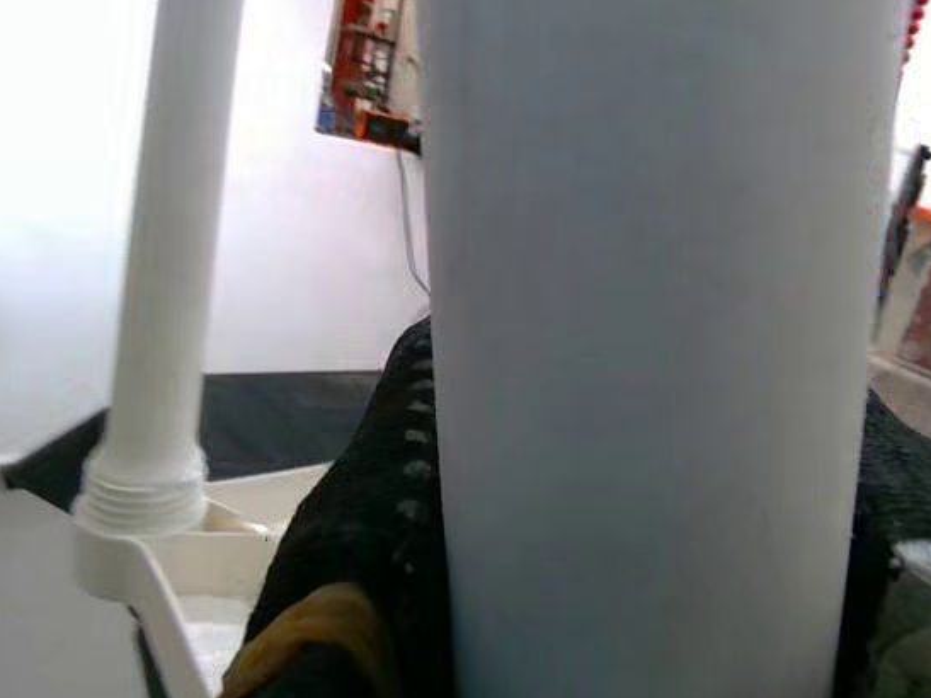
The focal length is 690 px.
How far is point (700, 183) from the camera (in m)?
0.051
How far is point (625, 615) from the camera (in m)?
0.054
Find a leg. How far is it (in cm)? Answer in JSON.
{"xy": [657, 278], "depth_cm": 5.1}
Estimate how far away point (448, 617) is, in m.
0.061
